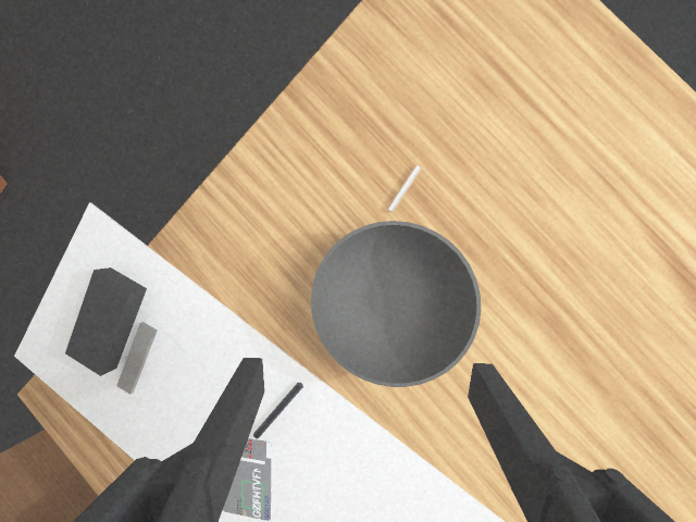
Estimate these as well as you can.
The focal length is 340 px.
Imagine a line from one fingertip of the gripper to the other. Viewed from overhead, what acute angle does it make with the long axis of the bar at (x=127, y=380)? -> about 66°
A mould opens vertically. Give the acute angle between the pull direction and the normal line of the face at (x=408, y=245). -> about 47°
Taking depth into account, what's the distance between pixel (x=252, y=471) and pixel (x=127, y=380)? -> about 6.4 inches
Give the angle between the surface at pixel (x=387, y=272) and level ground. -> about 1°
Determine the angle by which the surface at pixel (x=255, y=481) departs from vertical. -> about 90°
